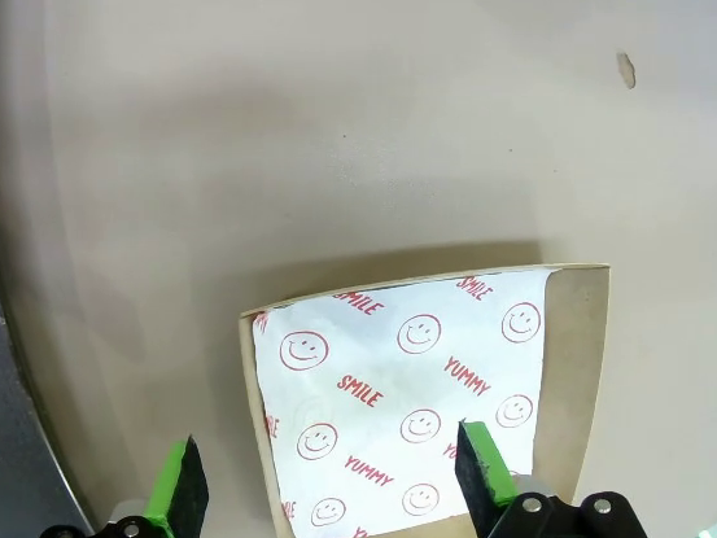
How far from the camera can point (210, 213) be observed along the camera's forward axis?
161 millimetres

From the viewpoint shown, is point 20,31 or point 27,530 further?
point 27,530

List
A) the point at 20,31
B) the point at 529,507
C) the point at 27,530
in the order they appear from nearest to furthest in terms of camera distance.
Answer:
the point at 529,507, the point at 20,31, the point at 27,530

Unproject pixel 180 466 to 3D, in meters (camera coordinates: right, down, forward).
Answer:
(-0.048, 0.053, 0.113)

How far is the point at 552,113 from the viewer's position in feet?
0.569

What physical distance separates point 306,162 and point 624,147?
0.459 feet

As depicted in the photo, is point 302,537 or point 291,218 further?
point 302,537

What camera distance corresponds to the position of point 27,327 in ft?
0.514

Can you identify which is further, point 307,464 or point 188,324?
point 307,464

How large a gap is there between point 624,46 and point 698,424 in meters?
0.238

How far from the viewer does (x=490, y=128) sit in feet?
0.561

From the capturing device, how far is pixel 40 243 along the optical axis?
0.151 m

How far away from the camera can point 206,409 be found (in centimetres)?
17.9

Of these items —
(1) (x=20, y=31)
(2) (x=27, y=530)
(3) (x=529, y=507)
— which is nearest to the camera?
(3) (x=529, y=507)

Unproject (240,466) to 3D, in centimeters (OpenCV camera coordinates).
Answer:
(-5.1, 8.6, 18.9)

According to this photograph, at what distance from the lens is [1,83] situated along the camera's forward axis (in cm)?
13.2

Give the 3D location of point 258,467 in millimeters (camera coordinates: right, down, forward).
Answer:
(-43, 87, 190)

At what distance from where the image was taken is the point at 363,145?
0.540ft

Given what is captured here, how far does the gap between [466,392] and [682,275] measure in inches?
5.32

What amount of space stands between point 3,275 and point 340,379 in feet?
0.473

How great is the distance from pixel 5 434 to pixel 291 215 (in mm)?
165

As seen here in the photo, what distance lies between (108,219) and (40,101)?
0.176 ft

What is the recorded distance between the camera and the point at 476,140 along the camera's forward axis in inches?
6.74
